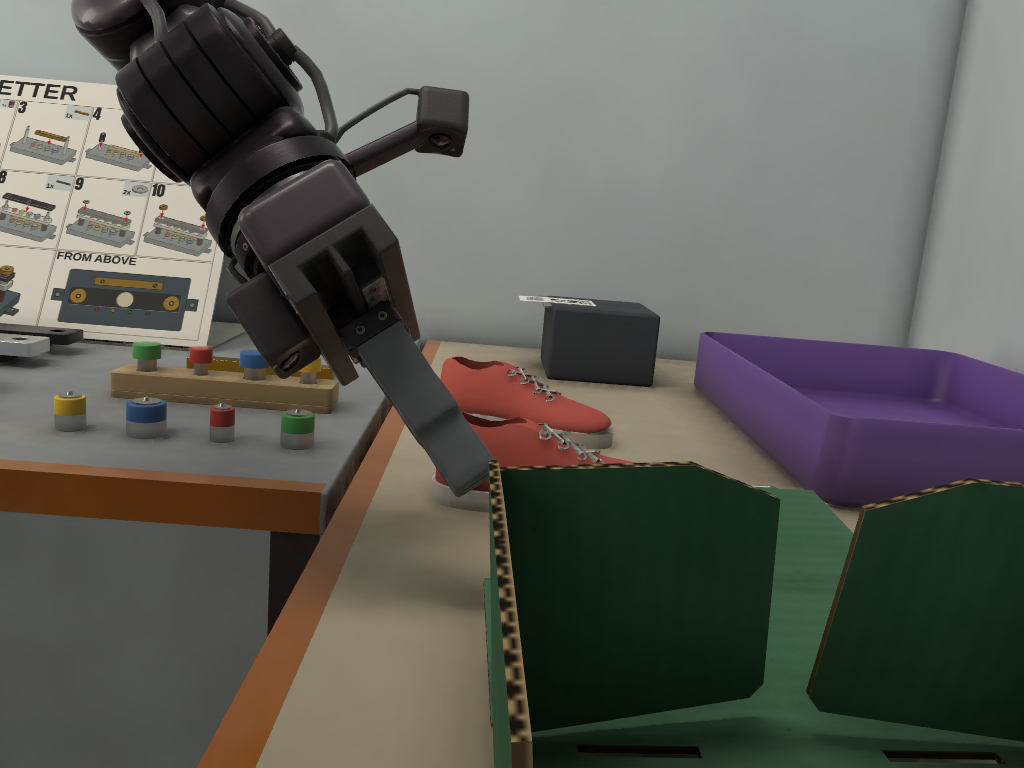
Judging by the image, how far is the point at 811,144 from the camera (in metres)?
1.04

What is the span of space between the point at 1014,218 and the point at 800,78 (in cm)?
29.4

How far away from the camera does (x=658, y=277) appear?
107.3cm

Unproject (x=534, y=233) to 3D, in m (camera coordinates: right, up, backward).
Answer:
(0.027, 0.184, -1.060)

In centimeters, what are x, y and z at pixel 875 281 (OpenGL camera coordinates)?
(45.1, 12.7, -107.8)

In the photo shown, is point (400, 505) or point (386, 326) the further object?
point (400, 505)

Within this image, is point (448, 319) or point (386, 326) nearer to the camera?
point (386, 326)

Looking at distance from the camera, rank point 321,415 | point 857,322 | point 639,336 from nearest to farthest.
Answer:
point 321,415
point 639,336
point 857,322

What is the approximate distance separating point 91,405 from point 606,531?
21.07 inches

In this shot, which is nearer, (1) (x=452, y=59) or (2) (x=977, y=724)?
(2) (x=977, y=724)

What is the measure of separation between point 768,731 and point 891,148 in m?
0.96

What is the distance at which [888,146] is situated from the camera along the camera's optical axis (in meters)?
1.05

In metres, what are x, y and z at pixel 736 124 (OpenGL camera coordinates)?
(0.268, 0.310, -1.038)

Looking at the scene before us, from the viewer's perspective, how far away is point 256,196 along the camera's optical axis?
14.36 inches

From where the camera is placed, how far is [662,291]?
1.08 m

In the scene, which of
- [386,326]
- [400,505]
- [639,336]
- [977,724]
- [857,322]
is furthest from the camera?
[857,322]

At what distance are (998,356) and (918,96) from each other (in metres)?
0.34

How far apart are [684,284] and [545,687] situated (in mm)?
891

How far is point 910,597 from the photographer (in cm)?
23.3

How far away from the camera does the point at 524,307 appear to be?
42.44 inches

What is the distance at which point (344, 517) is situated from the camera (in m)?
0.46

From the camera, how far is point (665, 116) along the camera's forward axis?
1.03 metres

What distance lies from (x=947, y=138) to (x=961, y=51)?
0.325 feet
